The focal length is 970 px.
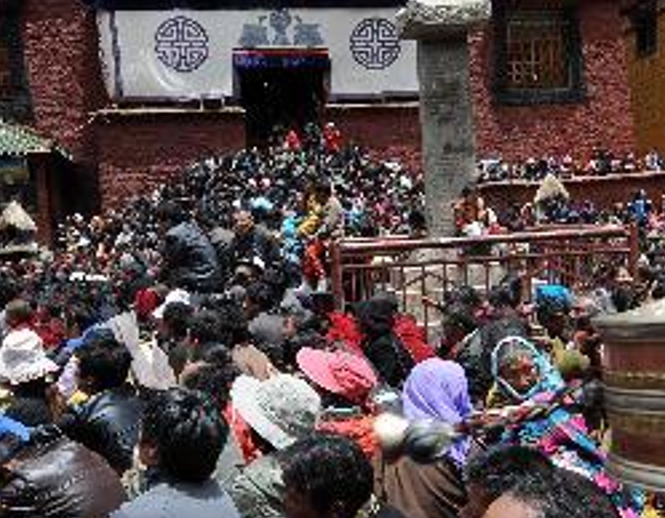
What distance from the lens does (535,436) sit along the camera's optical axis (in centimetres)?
416

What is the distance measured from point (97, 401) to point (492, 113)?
2561 centimetres

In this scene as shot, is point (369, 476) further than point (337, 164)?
No

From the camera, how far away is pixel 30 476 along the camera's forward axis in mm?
4135

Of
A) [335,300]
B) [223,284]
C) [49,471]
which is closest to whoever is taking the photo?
[49,471]

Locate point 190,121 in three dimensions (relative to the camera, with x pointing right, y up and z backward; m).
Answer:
(-3.87, 3.71, -26.37)

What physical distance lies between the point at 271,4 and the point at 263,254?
14376 mm

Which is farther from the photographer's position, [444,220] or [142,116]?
[142,116]

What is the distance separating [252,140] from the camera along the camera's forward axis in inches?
1166

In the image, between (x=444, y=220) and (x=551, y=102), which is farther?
(x=551, y=102)

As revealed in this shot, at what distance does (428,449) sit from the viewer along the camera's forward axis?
4.96 ft

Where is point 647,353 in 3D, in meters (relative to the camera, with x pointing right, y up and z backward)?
(0.43, -0.14, -1.44)

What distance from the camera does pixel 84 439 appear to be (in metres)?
4.91

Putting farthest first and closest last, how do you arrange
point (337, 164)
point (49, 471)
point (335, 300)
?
point (337, 164) → point (335, 300) → point (49, 471)

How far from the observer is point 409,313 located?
11.0 metres

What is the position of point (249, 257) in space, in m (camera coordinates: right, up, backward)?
(-1.23, 0.01, -14.29)

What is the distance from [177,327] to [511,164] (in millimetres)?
22778

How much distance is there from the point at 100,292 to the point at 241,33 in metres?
15.8

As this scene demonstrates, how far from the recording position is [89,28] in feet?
89.3

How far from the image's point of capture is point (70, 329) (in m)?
10.0

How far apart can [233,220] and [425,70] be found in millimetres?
5759

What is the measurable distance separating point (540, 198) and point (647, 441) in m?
22.1

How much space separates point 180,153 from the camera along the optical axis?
26242 mm
